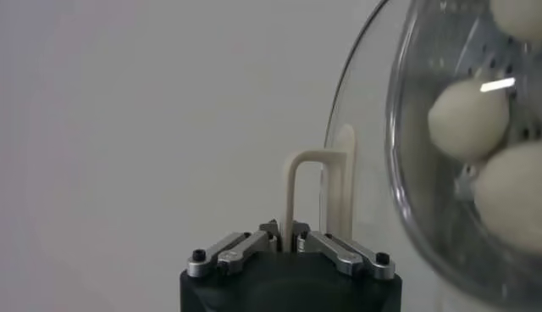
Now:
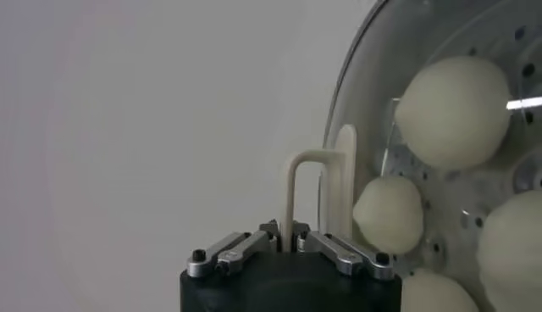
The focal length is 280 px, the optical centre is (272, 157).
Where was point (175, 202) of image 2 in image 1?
[227, 150]
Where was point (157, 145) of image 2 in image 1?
[213, 94]
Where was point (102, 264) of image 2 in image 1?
[156, 206]
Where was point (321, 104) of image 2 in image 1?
[374, 59]
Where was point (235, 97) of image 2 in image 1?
[290, 52]
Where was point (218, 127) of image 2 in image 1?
[272, 80]
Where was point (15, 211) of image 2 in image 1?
[83, 150]
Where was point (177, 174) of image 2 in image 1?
[231, 123]
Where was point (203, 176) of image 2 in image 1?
[255, 126]
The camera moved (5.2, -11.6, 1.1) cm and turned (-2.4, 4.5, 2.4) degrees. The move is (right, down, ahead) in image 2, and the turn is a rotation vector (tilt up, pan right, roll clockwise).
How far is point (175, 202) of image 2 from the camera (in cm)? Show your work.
Same point in image 1: (227, 150)
Lens distortion: small
Corrected for the turn = (227, 150) rotated by (2.4, -4.5, -2.4) degrees = (203, 140)
Disparity in y = 140 − 202 = -62 px
Pixels from centre = 140 − 157 = -17 px
Depth = (focal length × move down − pixels from centre × move ahead) / disparity = (280 × (-11.6) − (-17) × 1.1) / (-62) = (-3248 − (-18.7)) / (-62) = -3229.3 / (-62) = 52.1 cm
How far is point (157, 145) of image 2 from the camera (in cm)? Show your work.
Same point in image 1: (213, 94)
Lens distortion: small
Corrected for the turn = (213, 94) rotated by (2.4, -4.5, -2.4) degrees = (186, 83)
Disparity in y = 83 − 145 = -62 px
Pixels from centre = 83 − 157 = -74 px
Depth = (focal length × move down − pixels from centre × move ahead) / disparity = (280 × (-11.6) − (-74) × 1.1) / (-62) = (-3248 − (-81.4)) / (-62) = -3166.6 / (-62) = 51.1 cm
